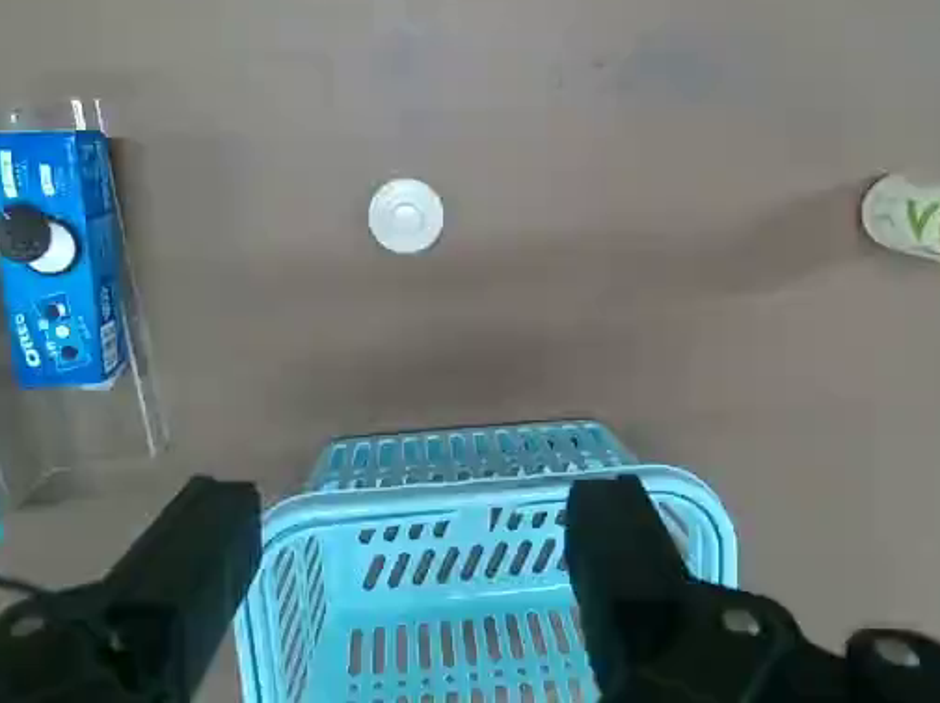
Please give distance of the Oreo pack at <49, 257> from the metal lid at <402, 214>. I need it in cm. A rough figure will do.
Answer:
25 cm
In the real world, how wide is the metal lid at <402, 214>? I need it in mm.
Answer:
61 mm
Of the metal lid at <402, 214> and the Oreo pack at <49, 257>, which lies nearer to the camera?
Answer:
the Oreo pack
